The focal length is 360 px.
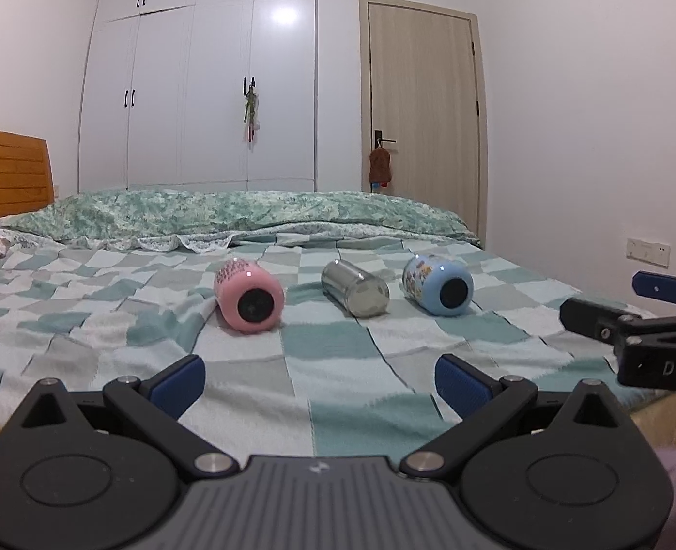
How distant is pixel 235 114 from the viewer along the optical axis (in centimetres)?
212.9

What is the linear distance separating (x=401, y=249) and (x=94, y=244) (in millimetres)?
933

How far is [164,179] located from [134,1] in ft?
4.947

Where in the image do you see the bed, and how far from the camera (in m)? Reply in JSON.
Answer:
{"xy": [337, 347], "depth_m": 0.395}

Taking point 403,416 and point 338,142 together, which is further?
point 338,142

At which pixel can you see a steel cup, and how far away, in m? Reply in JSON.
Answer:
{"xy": [355, 288], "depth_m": 0.501}

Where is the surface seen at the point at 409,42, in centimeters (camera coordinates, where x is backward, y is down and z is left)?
(-216.4, -164.2, -52.7)

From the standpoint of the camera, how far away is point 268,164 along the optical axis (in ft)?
7.305

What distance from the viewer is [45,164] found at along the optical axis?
157.5 cm

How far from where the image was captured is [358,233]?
1.097 metres

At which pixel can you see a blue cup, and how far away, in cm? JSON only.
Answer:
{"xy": [439, 285], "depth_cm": 49.3}

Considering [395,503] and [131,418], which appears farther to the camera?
[131,418]

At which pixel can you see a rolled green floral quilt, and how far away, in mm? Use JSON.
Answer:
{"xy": [236, 211], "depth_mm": 1147}

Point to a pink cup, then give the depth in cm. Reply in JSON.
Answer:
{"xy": [250, 302], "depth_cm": 43.1}

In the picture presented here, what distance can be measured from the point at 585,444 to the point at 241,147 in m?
2.387

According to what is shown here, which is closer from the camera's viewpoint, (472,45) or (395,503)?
(395,503)

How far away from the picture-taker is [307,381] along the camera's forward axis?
1.045 feet

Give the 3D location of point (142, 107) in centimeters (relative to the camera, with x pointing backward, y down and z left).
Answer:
(-202.5, -114.3, 132.9)

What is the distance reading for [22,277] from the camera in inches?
24.38

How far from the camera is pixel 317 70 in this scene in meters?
2.136

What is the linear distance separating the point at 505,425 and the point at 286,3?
2744 mm

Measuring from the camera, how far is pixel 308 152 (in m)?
2.245
